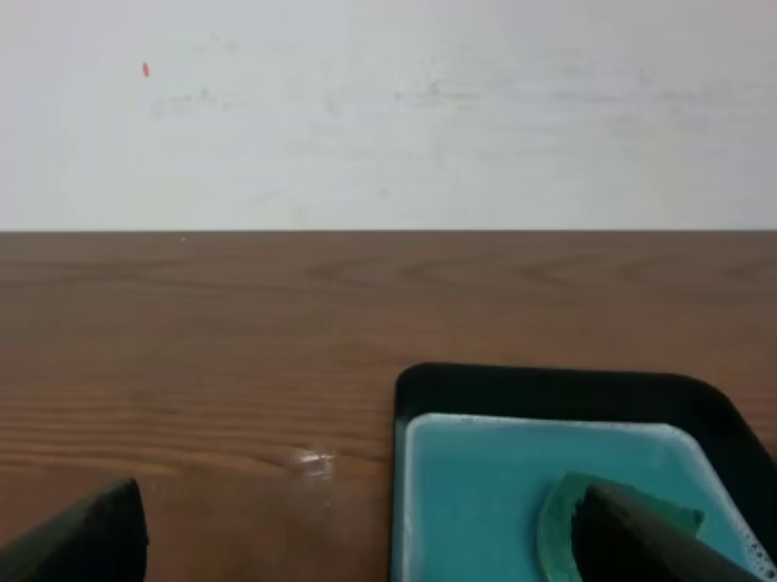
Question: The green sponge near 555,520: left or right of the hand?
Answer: right

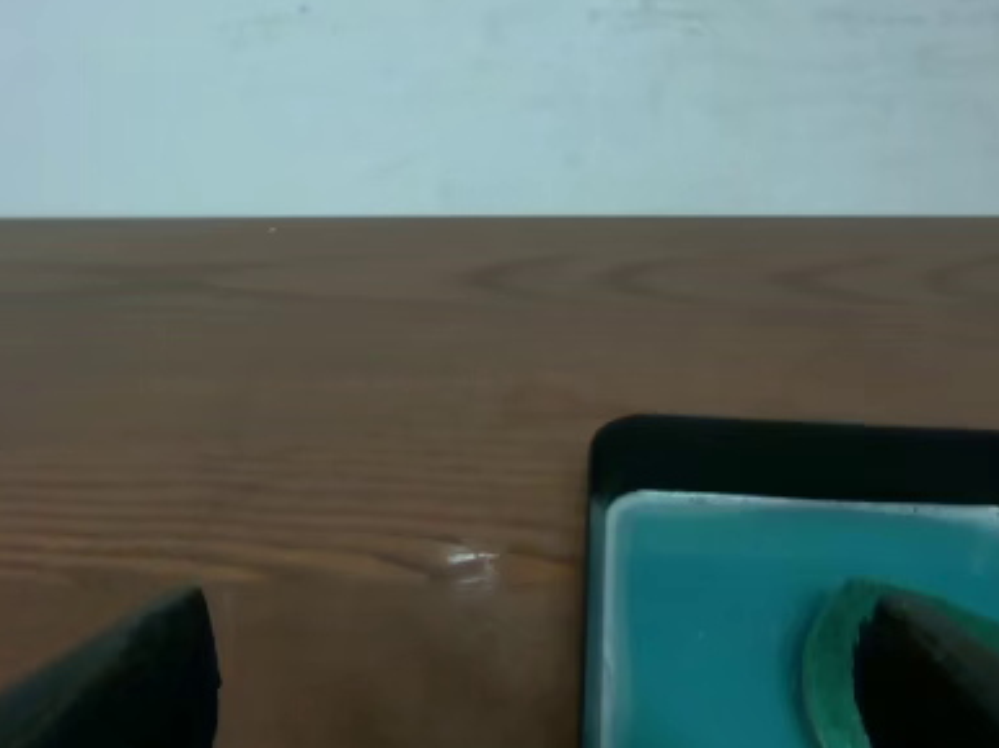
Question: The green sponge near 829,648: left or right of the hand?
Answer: right

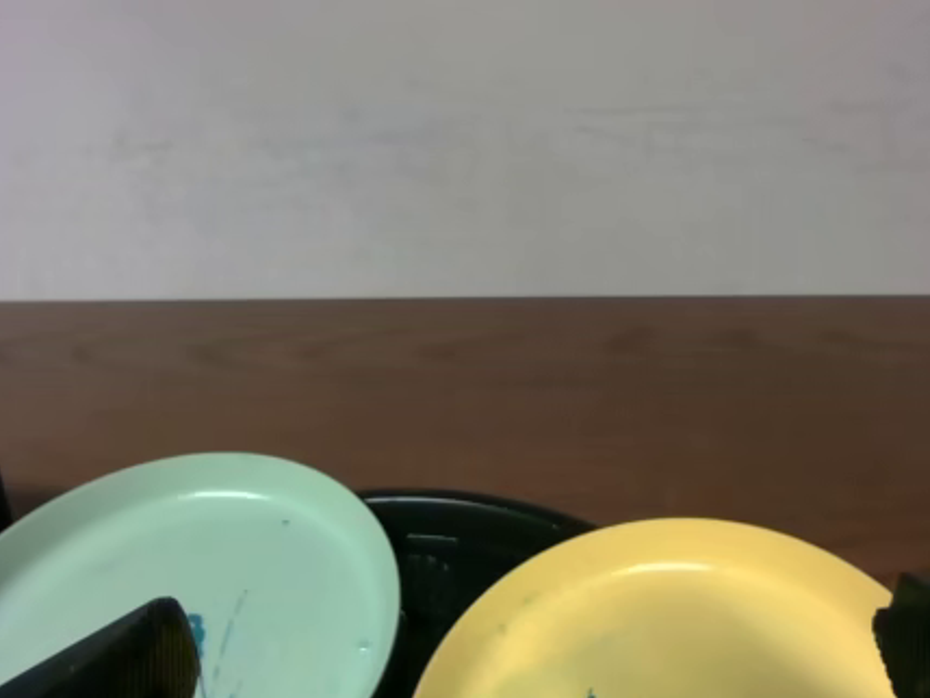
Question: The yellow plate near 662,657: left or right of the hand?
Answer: right

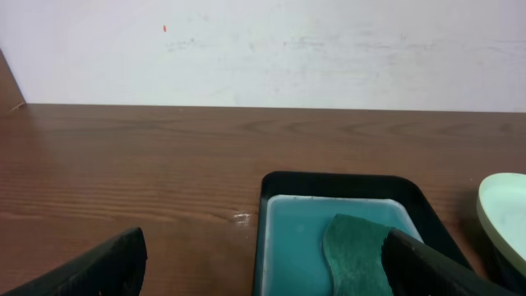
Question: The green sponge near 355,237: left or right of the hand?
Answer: right

